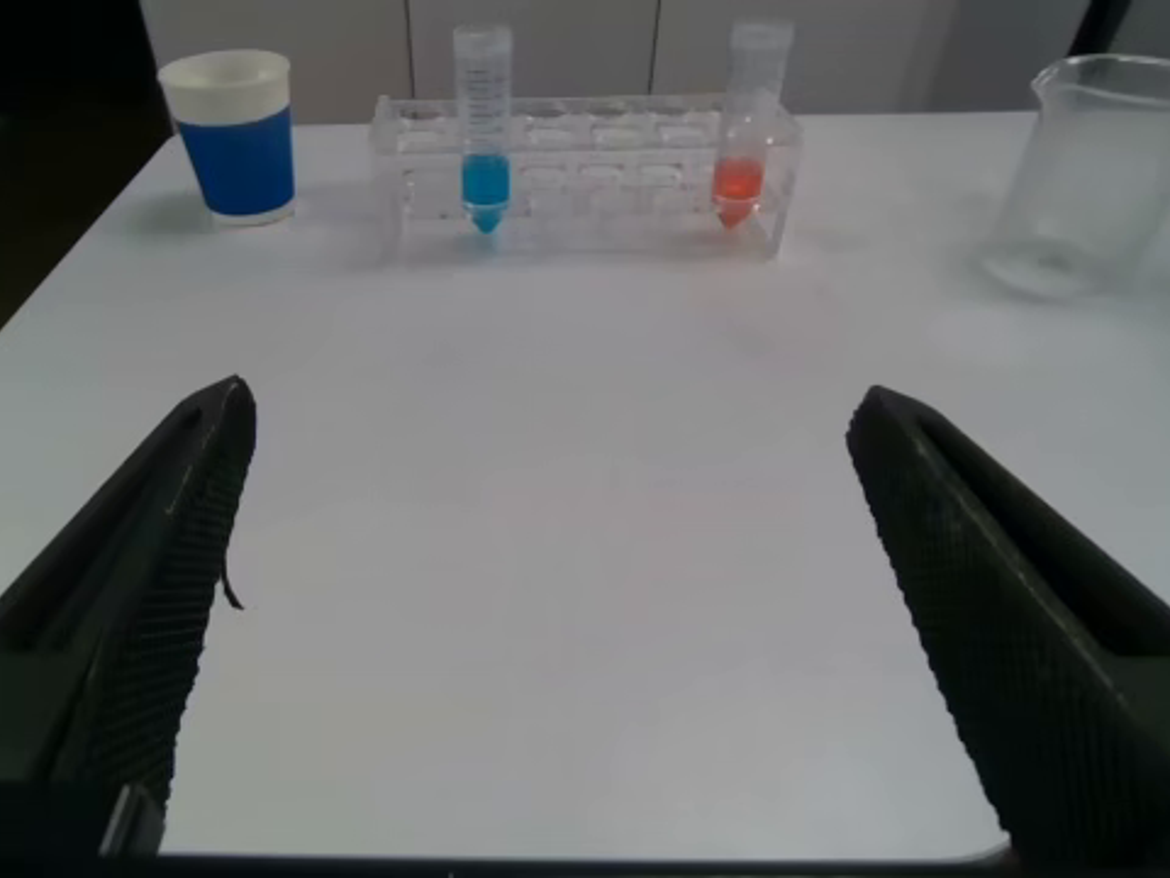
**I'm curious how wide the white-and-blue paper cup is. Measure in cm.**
The breadth of the white-and-blue paper cup is about 6.4 centimetres.

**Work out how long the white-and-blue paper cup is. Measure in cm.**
Taking its longest dimension, the white-and-blue paper cup measures about 10.6 centimetres.

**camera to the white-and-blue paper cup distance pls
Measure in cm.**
In camera coordinates, the white-and-blue paper cup has a depth of 45.0 centimetres.

